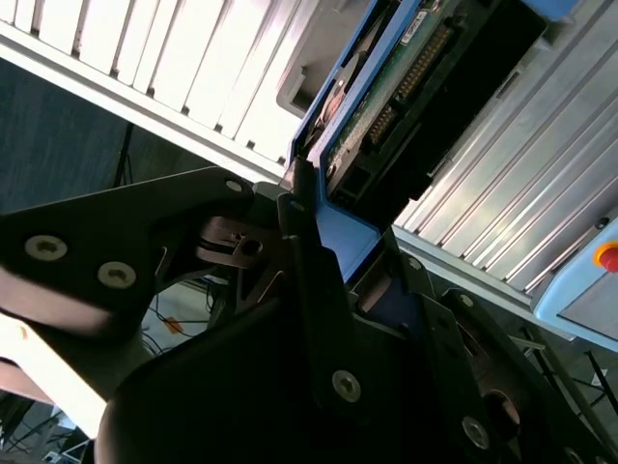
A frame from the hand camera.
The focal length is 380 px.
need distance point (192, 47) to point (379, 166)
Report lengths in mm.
337 mm.

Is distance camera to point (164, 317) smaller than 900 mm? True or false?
False.

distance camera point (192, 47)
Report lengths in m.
0.385 m.

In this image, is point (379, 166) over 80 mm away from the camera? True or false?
True.

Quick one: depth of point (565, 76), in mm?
398 mm.

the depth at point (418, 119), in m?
0.118 m.

